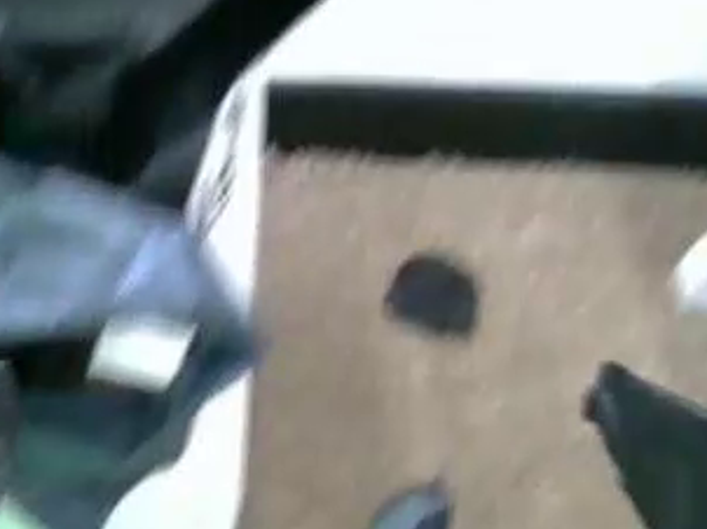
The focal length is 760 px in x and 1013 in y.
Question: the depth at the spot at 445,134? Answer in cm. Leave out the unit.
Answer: 63.6

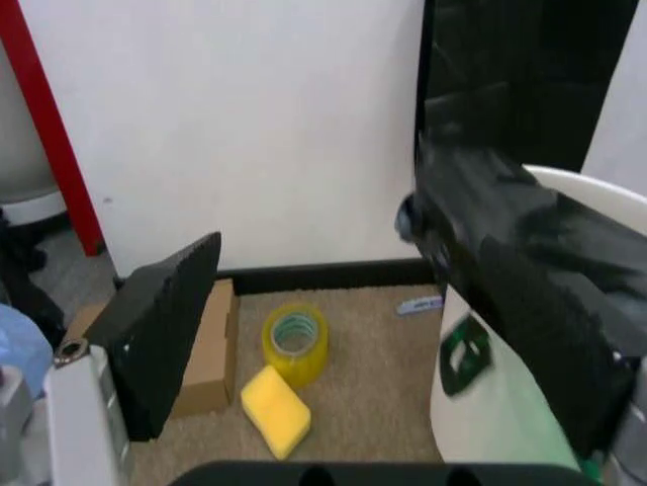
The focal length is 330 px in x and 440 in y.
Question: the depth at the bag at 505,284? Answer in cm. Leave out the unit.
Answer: 10.4

